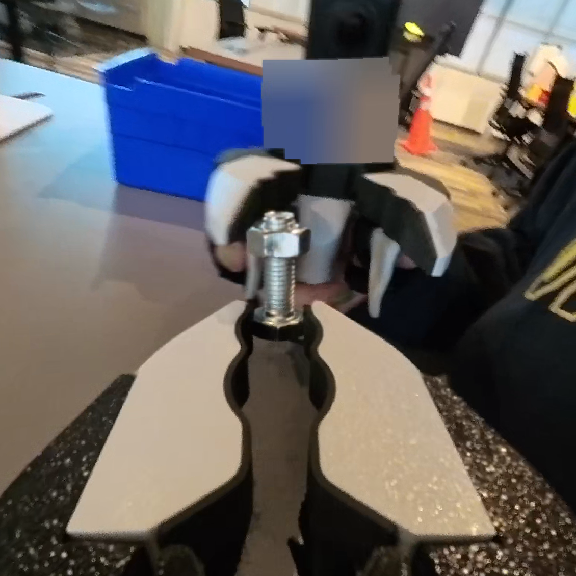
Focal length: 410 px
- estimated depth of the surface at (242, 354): 10 cm
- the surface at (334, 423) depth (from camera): 8 cm
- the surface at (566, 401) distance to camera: 17 cm
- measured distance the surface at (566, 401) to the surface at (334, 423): 14 cm
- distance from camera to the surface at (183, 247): 37 cm
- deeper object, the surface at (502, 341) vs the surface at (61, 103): The surface at (61, 103)
